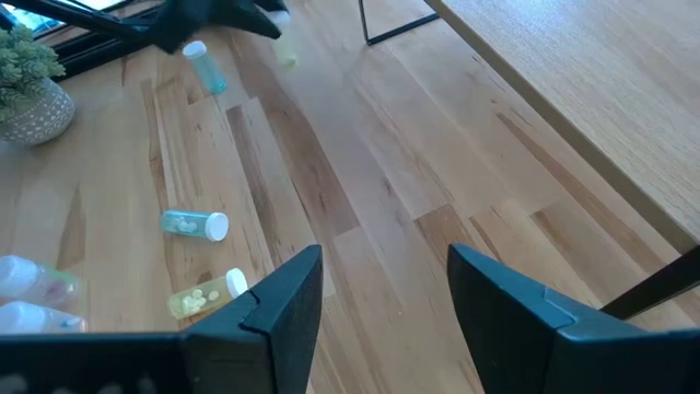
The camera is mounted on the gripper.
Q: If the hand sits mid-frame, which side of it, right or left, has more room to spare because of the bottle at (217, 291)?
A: Right.
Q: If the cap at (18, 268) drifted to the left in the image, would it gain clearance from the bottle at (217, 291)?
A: Yes.
